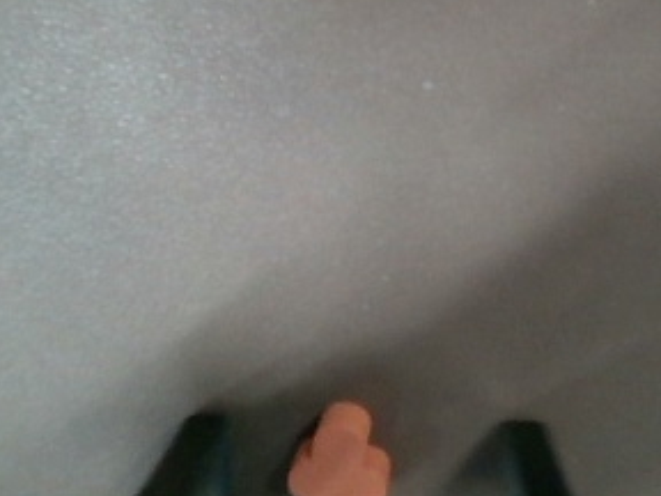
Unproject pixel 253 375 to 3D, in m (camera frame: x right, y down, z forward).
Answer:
(-0.013, 0.021, 0.158)

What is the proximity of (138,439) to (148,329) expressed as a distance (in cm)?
2.1

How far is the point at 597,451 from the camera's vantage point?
0.503ft

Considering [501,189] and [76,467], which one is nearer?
[501,189]

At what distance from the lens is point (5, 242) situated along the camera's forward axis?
6.19 inches

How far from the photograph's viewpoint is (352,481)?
0.497ft

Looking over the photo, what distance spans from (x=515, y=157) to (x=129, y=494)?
91 millimetres

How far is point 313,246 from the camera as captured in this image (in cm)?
15.0

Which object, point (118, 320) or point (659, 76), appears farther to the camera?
point (118, 320)

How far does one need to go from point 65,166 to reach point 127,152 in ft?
0.036

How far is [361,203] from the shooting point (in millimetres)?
147

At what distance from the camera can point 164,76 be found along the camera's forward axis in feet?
0.477

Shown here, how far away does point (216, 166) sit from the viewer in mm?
148

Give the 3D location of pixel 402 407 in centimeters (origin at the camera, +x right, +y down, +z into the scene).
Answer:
(1.3, 2.7, 15.6)

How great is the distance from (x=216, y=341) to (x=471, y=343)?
0.142ft

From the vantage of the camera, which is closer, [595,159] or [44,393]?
[595,159]

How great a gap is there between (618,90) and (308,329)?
6.5 cm

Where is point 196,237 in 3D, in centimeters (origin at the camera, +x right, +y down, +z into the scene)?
(-2.2, -0.2, 15.2)

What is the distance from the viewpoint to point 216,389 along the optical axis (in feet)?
0.523

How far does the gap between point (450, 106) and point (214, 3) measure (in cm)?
4.1

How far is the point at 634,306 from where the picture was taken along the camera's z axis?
14.5 centimetres
